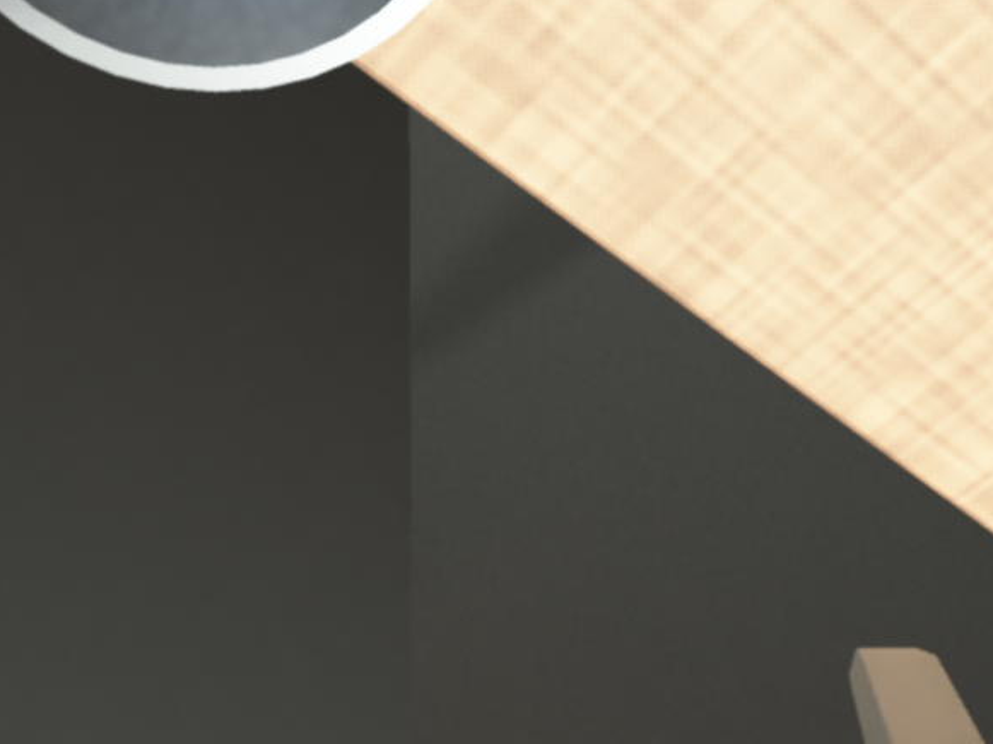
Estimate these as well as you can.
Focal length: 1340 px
After a 38 cm push forward along its pointing axis, is the end effector still shy of pixel [681, 283]? Answer yes or no.
Answer:
no
Pixel [681, 283] — left of the gripper or not? Answer yes or no.
Answer:
no
